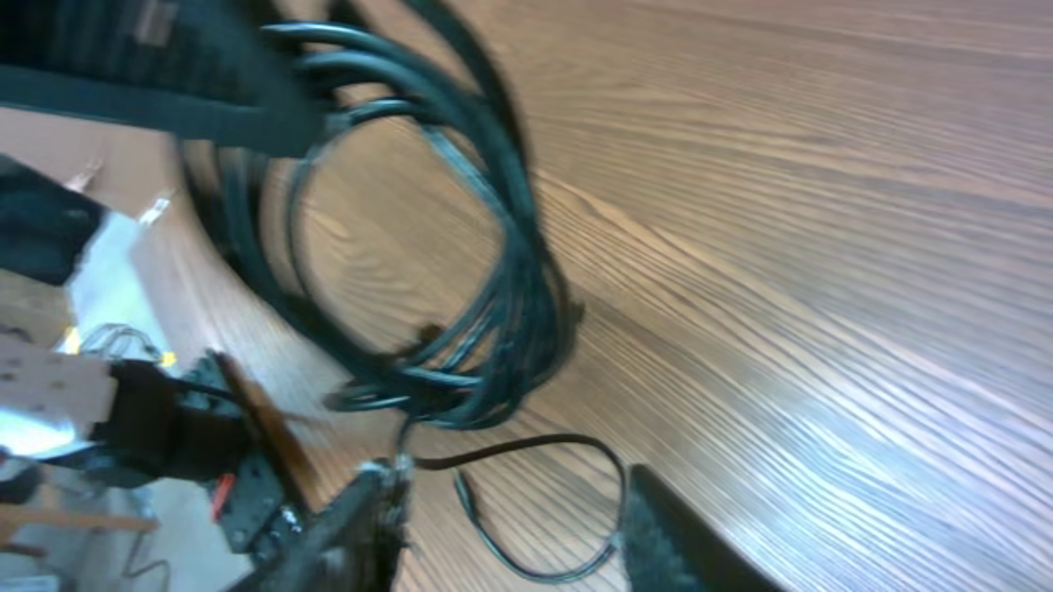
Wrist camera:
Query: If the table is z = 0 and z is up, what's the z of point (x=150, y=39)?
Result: It's 333 millimetres up.
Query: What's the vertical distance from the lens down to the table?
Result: The camera is at 363 millimetres.
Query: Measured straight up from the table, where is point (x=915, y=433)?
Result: It's 0 millimetres up.
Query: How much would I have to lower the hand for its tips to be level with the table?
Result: The tips are 273 millimetres up.
